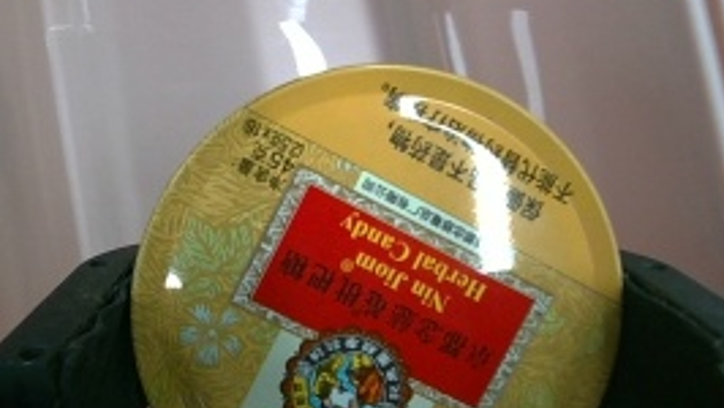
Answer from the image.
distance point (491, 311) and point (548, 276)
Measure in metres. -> 0.01 meters
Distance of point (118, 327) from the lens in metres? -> 0.08 meters
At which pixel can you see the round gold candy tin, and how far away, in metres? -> (374, 311), 0.08 meters
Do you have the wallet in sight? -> no
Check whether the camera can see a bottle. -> no
